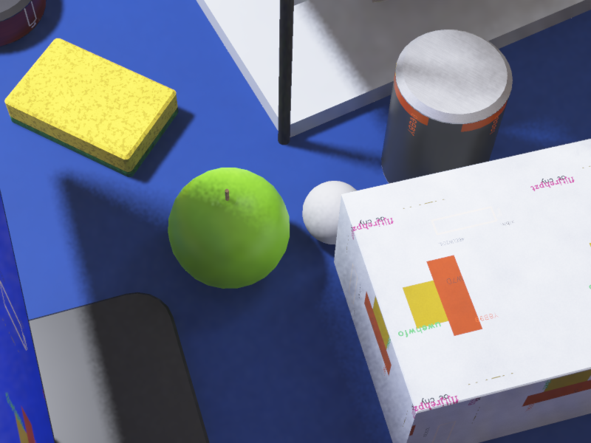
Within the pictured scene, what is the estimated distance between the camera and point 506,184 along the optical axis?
0.681 metres

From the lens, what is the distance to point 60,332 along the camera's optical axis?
2.335 ft

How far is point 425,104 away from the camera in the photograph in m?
0.684

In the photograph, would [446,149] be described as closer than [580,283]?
No

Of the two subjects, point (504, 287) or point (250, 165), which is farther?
point (250, 165)

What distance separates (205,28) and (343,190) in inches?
7.93

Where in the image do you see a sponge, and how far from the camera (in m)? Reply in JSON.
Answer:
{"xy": [92, 106], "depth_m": 0.781}

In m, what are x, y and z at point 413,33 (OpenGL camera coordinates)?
(0.088, 0.141, -0.832)

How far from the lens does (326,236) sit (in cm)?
73.4

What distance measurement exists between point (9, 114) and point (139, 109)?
9.6cm

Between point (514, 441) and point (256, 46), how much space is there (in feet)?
1.117

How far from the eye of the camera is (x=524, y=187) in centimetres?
68.0

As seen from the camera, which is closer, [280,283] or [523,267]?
[523,267]

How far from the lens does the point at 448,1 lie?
84.9 centimetres

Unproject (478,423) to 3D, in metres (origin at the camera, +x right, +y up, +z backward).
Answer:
(0.108, -0.119, -0.654)

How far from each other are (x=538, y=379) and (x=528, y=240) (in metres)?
0.088

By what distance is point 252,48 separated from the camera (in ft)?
2.697

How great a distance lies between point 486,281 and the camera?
64.7 cm
